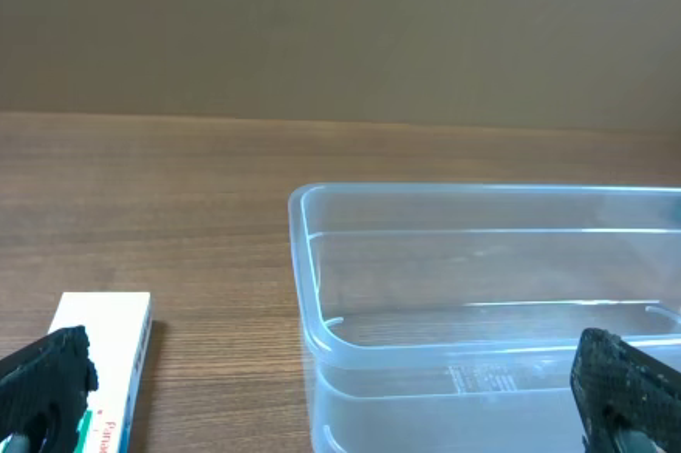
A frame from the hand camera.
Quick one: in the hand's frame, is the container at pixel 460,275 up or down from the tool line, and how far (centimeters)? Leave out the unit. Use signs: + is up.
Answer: -14.2
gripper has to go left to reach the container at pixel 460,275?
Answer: no
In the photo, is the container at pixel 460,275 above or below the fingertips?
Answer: above
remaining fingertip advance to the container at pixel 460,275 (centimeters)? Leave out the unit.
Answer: 20.9
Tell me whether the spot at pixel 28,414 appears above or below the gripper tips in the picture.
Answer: below
